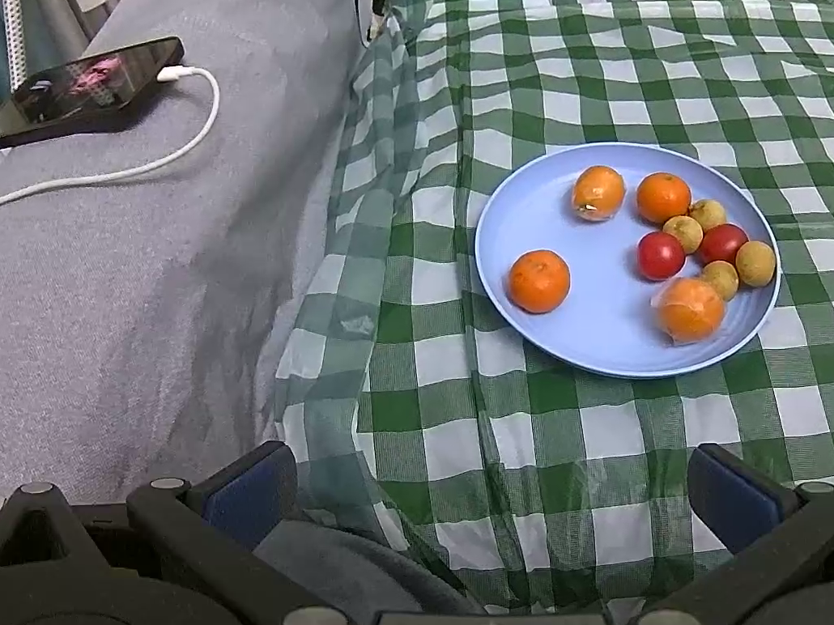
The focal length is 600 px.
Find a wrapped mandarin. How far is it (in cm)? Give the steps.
Position in the image: (597, 193)
Edges: (582, 218), (614, 170)
Size in pixels = sqrt((614 - 582)^2 + (218 - 170)^2) = 58 px
Physical size ≈ 4.0 cm
Distance = focal length * physical size / size in pixels = 600 * 4.0 / 58 = 41.4 cm
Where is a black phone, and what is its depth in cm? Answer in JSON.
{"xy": [82, 91], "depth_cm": 28.4}
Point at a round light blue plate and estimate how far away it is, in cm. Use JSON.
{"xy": [578, 329], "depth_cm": 35.7}
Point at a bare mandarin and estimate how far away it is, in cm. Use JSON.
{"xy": [663, 197], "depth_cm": 39.0}
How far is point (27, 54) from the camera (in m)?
0.57
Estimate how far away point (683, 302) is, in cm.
32.8
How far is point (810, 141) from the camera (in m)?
0.45
